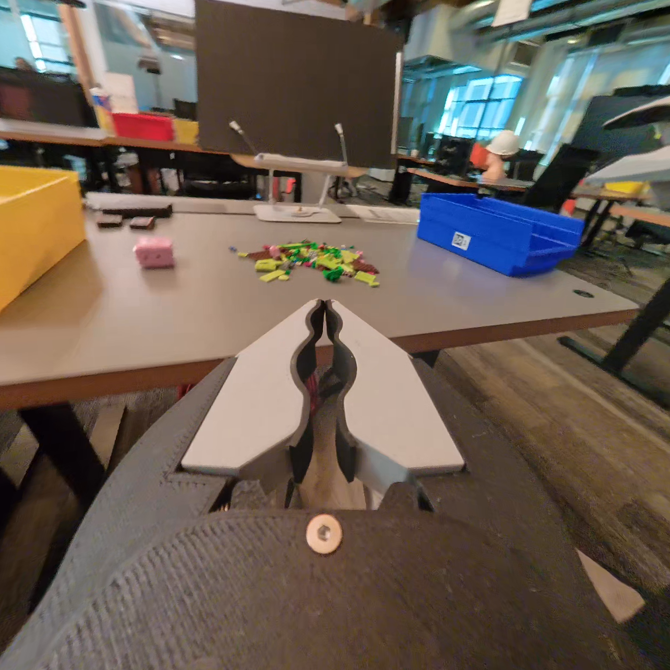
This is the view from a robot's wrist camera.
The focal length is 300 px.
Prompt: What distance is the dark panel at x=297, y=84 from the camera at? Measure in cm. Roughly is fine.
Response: 65 cm.

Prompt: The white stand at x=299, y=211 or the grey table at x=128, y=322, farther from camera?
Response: The white stand.

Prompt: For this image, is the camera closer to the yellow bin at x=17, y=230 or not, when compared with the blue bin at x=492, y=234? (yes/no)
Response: Yes.

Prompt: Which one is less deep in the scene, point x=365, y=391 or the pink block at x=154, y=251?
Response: Point x=365, y=391.

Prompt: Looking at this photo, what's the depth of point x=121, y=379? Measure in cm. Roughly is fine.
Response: 28 cm.

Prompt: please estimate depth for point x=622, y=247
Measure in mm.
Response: 4066 mm.

